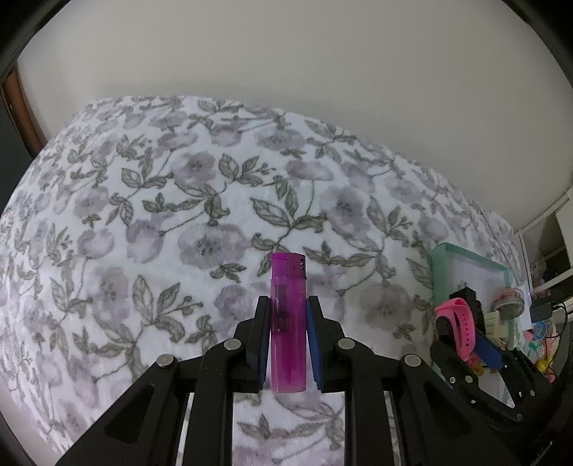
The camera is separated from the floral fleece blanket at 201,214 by 239 mm.
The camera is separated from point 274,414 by 165 mm.
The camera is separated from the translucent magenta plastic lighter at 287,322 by 107 mm.
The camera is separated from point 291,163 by 293 mm.
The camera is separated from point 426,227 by 287 mm.
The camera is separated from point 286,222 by 252 mm.
